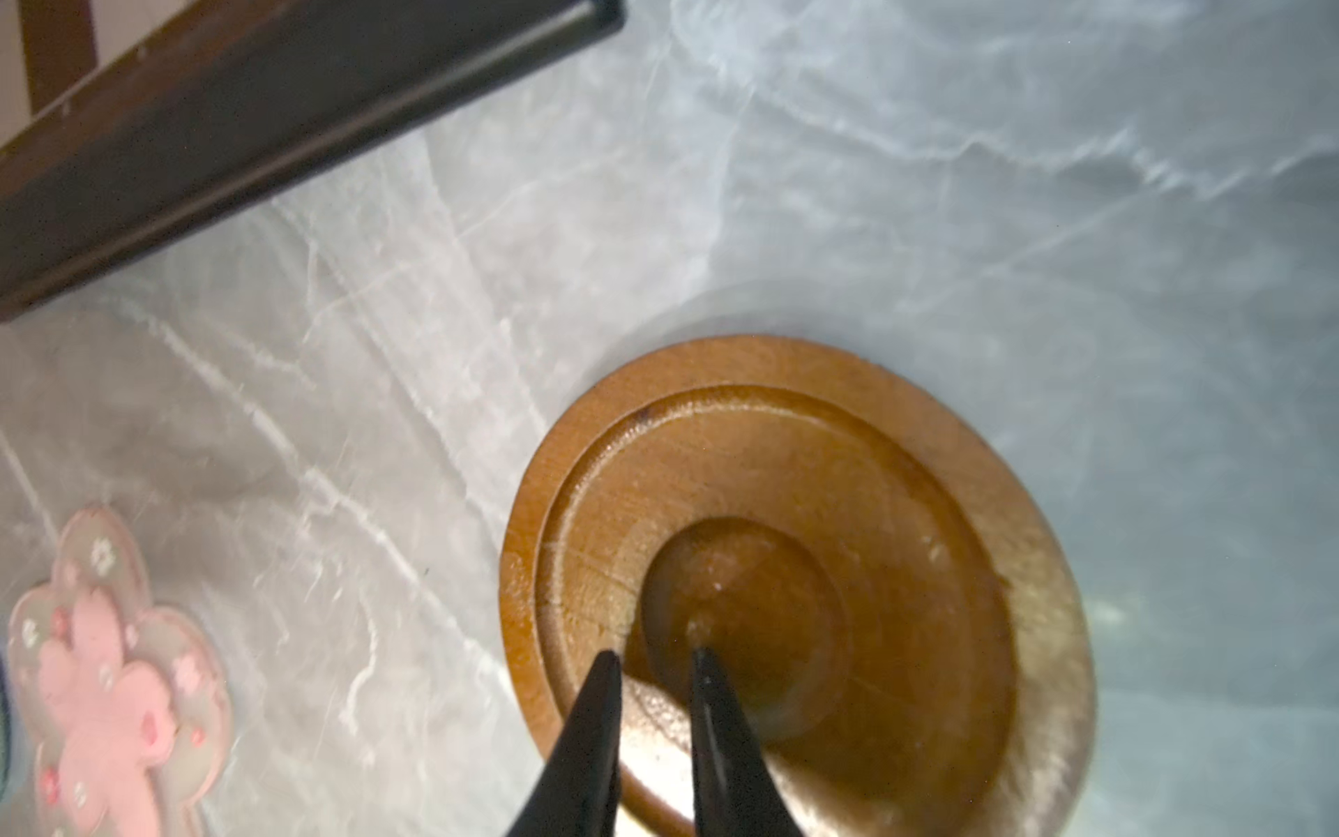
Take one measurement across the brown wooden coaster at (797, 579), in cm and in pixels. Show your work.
Actual size ≈ 10.7 cm
Edges: (501, 584), (1074, 586)
Size in the image = sqrt((1074 - 501)^2 + (586 - 584)^2) = 573 px
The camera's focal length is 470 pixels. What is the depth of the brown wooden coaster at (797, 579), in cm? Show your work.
Depth = focal length * actual size / size in the image = 470 * 10.7 / 573 = 8.8 cm
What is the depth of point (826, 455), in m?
0.085
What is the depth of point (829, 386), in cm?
8.4
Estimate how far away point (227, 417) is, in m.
0.160
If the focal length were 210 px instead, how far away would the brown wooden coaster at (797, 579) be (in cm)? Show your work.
Depth = focal length * actual size / size in the image = 210 * 10.7 / 573 = 3.9 cm
